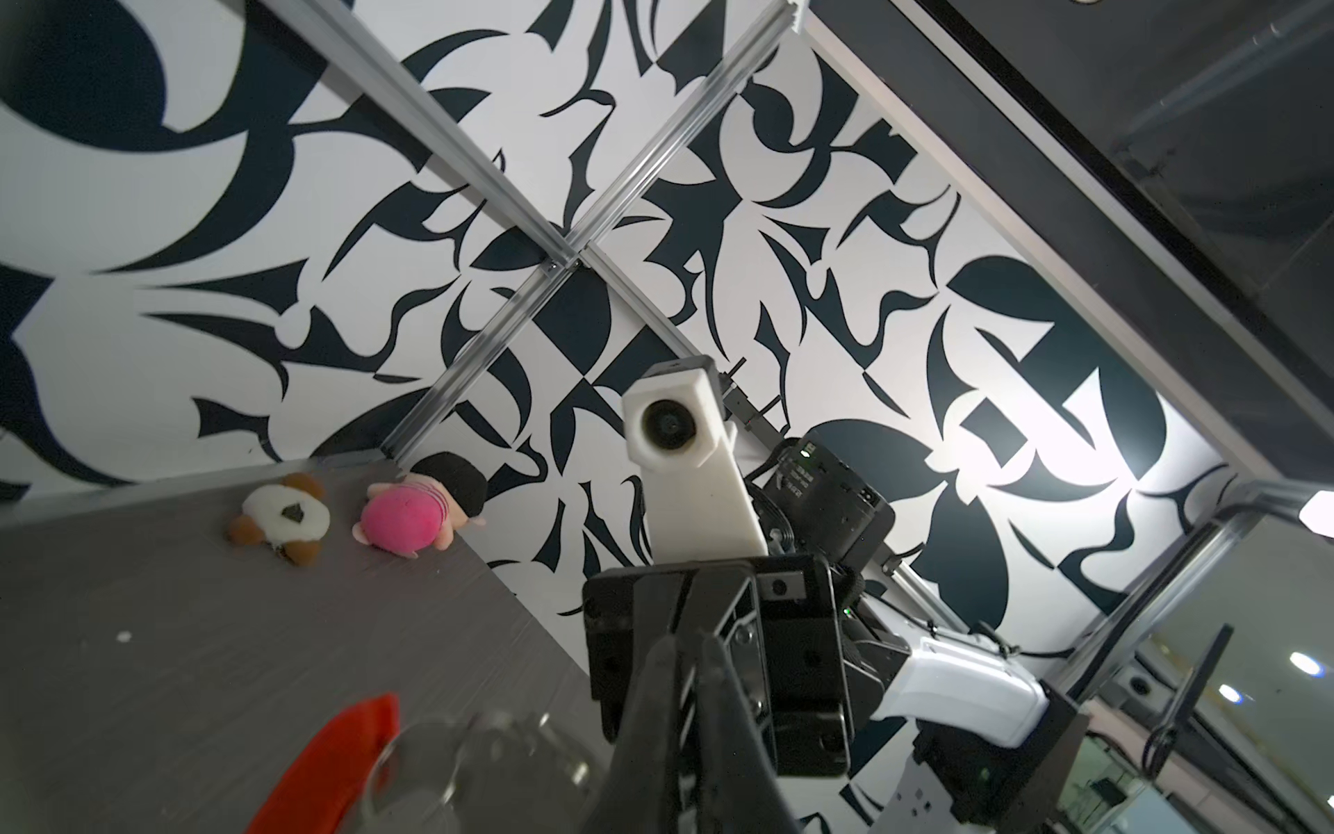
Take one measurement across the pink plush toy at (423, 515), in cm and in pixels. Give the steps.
True span ≈ 10.3 cm
Endpoints: (404, 477), (440, 550)
Span in the image = √((440 - 404)² + (550 - 477)²) = 81 px
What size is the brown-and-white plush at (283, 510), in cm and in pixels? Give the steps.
True span ≈ 8.7 cm
Endpoints: (271, 547), (296, 472)
Span in the image = √((296 - 271)² + (547 - 472)²) = 79 px
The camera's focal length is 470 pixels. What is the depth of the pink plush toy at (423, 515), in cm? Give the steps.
Depth = focal length · true span / span in the image = 470 · 10.3 / 81 = 59.8 cm
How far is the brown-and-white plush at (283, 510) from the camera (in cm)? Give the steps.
Depth = focal length · true span / span in the image = 470 · 8.7 / 79 = 51.8 cm
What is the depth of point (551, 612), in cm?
79.6
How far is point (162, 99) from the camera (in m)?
0.28
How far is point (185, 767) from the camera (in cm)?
31.5
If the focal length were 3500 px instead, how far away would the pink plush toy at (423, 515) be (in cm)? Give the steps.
Depth = focal length · true span / span in the image = 3500 · 10.3 / 81 = 445.1 cm
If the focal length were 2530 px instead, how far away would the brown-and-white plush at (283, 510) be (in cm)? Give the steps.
Depth = focal length · true span / span in the image = 2530 · 8.7 / 79 = 278.6 cm
